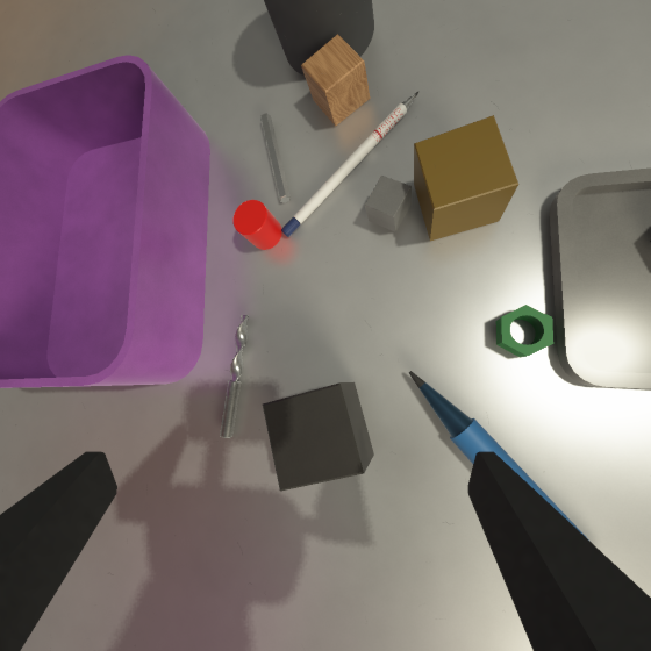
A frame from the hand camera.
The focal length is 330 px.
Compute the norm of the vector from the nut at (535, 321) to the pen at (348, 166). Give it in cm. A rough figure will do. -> Around 16 cm, point to point.
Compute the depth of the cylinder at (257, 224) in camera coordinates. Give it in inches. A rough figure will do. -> Roughly 9 in from the viewpoint.
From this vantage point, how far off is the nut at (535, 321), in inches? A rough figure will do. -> Looks like 7 in.
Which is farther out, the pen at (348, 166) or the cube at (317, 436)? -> That would be the pen.
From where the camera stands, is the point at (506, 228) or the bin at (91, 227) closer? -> That's the point at (506, 228).
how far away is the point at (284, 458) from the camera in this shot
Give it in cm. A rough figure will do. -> Depth: 18 cm.
